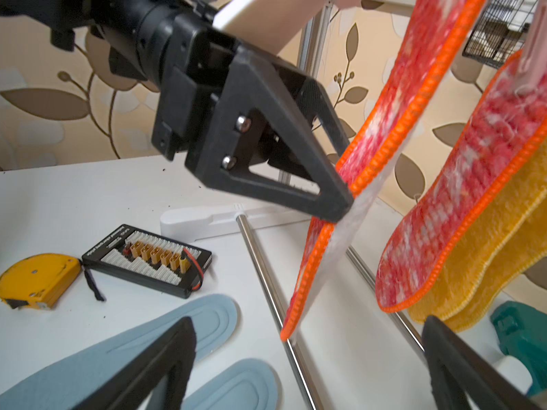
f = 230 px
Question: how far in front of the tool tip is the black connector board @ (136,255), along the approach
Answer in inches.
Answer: 7.5 in

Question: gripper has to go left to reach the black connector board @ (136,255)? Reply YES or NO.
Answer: YES

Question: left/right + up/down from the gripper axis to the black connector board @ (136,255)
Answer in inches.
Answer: 9.5 in to the left / 4.7 in down

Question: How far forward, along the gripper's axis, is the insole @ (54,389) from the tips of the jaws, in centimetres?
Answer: 5.5 cm

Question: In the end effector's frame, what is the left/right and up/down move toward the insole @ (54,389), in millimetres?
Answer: 238 mm to the left / 156 mm down

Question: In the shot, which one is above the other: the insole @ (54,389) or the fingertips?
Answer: the fingertips

